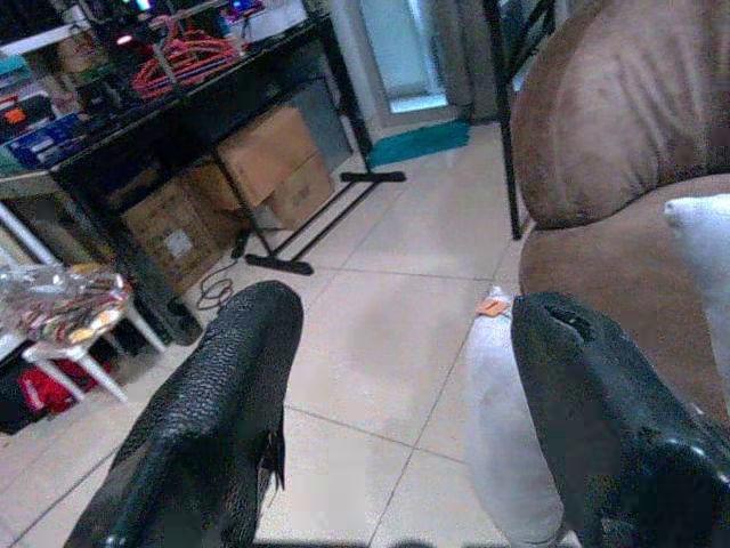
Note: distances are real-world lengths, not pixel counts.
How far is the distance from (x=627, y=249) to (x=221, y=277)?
154.5 cm

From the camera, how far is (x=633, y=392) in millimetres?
64

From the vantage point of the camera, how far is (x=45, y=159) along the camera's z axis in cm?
139.3

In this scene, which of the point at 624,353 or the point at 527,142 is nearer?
the point at 624,353

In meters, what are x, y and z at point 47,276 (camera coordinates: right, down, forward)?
(-0.921, 0.014, 1.312)

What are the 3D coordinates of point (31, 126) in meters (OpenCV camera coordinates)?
(-1.148, -0.490, 1.559)

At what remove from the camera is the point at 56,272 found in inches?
51.67

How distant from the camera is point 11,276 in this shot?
1346 mm

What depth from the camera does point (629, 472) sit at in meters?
0.061

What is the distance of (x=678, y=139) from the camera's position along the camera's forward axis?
0.808 m

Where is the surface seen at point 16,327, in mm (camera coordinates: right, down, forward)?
(-1036, 160, 1348)

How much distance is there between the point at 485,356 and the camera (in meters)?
0.741

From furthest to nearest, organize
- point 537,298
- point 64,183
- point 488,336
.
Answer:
point 64,183 > point 488,336 > point 537,298

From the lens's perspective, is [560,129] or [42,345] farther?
[42,345]

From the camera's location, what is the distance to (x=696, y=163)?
0.829 m

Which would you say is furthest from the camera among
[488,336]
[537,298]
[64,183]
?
[64,183]

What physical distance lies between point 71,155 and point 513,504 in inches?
54.55

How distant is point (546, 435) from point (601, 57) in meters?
0.847

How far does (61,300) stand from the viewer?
51.50 inches

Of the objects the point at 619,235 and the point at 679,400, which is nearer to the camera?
the point at 679,400

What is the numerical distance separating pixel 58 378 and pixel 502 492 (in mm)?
1419

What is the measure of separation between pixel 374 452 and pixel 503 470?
389 mm

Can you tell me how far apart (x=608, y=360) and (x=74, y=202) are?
152.4 centimetres
